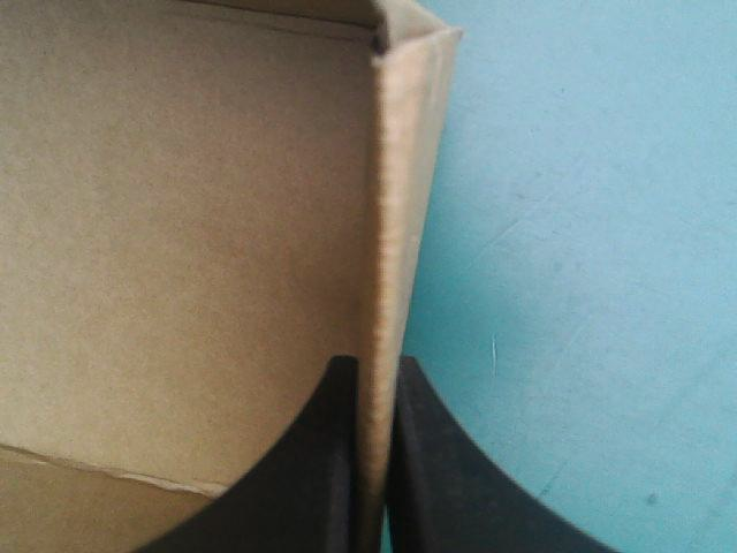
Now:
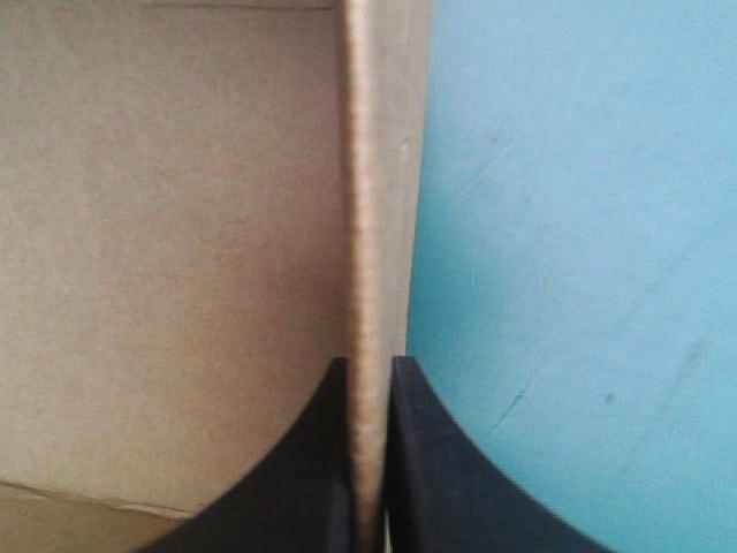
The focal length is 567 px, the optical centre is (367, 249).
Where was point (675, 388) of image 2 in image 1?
[726, 490]
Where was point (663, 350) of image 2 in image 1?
[714, 446]
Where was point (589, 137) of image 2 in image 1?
[631, 197]
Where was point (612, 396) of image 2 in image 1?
[652, 497]
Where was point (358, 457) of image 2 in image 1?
moved
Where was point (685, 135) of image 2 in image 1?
out of view
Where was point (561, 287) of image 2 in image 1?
[595, 367]
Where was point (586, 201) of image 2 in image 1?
[627, 269]
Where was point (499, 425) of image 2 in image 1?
hidden
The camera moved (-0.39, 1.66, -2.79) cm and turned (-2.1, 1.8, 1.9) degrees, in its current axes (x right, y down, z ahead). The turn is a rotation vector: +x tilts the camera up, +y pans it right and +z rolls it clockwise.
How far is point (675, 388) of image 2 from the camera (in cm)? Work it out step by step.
In image 1: (726, 490)
Lens distortion: small
Without the rotation = (726, 490) rotated by (2.1, -1.8, -1.9) degrees = (704, 450)
Disparity in y = 450 − 388 = 62 px
Pixels from centre = 450 − 249 = 201 px
Depth = (focal length × move down − pixels from centre × move ahead) / disparity = (567 × 1.66 − 201 × (-2.79)) / 62 = (941.22 − (-560.79)) / 62 = 1502.01 / 62 = 24.2 cm
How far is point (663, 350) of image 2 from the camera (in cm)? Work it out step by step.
In image 1: (714, 446)
Lens distortion: small
Without the rotation = (714, 446) rotated by (2.1, -1.8, -1.9) degrees = (692, 409)
Disparity in y = 409 − 350 = 59 px
Pixels from centre = 409 − 249 = 160 px
Depth = (focal length × move down − pixels from centre × move ahead) / disparity = (567 × 1.66 − 160 × (-2.79)) / 59 = (941.22 − (-446.4)) / 59 = 1387.62 / 59 = 23.5 cm
